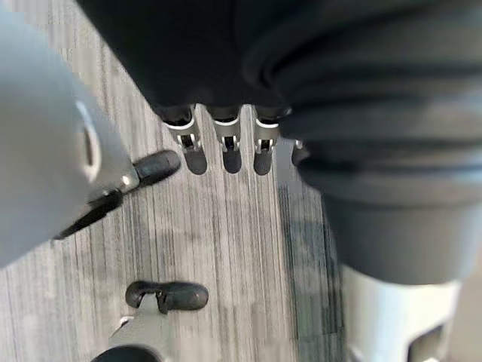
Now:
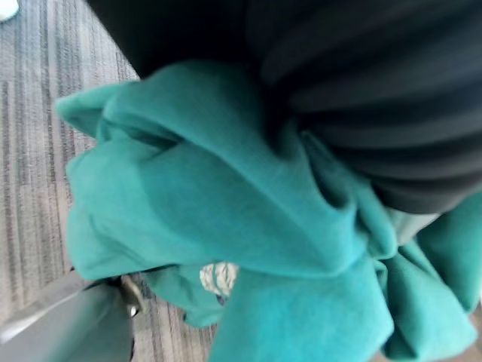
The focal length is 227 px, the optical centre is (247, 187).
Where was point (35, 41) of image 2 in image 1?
out of view
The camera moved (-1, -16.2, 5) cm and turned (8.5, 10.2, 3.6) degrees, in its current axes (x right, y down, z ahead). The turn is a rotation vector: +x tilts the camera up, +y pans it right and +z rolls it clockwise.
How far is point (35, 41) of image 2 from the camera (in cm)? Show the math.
In image 1: out of view, so can't triangulate
Depth: about 53.8 cm
